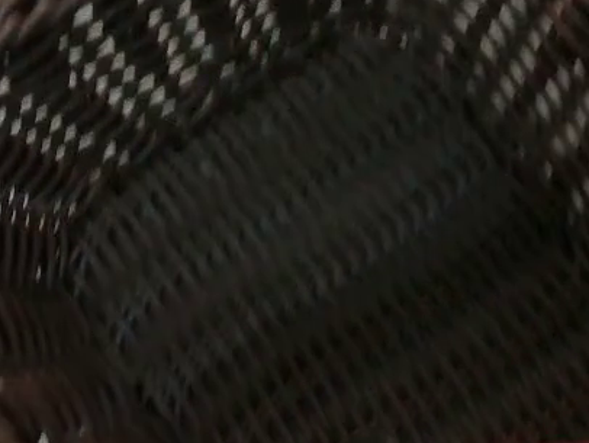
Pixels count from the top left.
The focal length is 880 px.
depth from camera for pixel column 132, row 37 Approx. 234 mm.
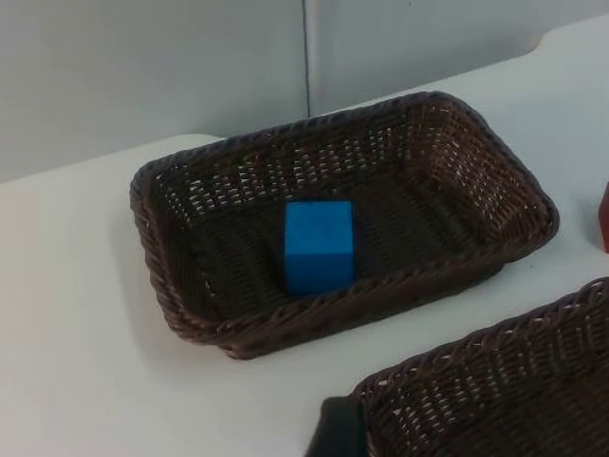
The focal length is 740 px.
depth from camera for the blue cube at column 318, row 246 Approx. 529 mm.
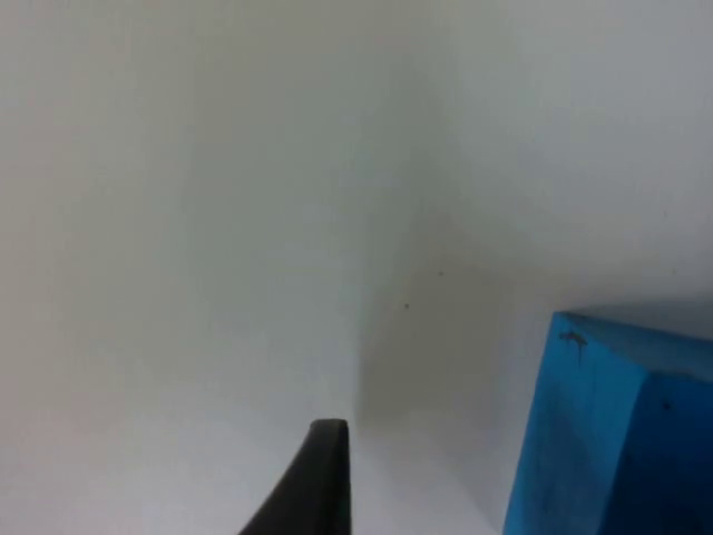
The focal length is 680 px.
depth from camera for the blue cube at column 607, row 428 Approx. 96 mm.
